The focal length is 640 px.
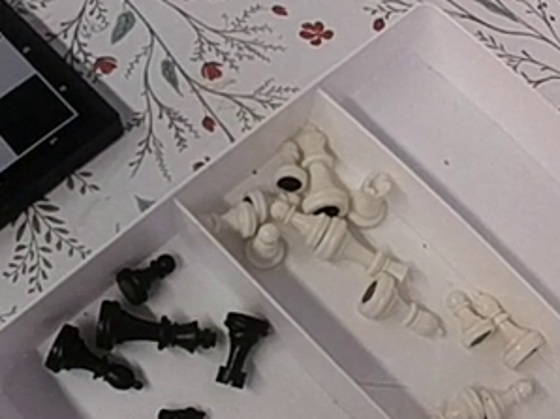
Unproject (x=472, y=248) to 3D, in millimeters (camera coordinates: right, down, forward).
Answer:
(81, 16, 261)

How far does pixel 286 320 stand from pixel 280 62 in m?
0.139

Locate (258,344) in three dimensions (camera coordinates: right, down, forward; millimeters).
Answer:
(-8, 54, 251)

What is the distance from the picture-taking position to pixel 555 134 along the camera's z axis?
0.286m

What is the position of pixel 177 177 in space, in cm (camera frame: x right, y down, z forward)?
(-4.5, -1.4, 28.1)

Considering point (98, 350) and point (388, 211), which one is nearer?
point (98, 350)

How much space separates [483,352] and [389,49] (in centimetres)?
14.6

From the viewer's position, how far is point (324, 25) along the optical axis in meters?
0.329

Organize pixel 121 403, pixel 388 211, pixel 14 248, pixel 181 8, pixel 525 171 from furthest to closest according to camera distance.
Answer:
pixel 181 8, pixel 525 171, pixel 388 211, pixel 14 248, pixel 121 403

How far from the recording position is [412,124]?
1.000 ft

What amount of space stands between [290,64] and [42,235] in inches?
5.74

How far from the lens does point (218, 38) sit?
31.7 cm

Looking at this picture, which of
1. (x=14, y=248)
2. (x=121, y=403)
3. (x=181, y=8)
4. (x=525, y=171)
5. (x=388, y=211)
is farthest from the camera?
(x=181, y=8)

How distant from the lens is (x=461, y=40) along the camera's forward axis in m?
0.294

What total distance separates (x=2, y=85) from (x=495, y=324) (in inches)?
9.53

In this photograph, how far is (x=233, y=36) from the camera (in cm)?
31.9

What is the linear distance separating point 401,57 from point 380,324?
5.29 inches

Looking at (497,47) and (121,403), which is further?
(497,47)

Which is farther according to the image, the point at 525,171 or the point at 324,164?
the point at 525,171

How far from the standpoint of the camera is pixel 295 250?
269 millimetres

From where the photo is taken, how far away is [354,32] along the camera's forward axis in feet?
1.081

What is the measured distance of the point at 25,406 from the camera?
22.6 cm

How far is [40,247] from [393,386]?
158 millimetres
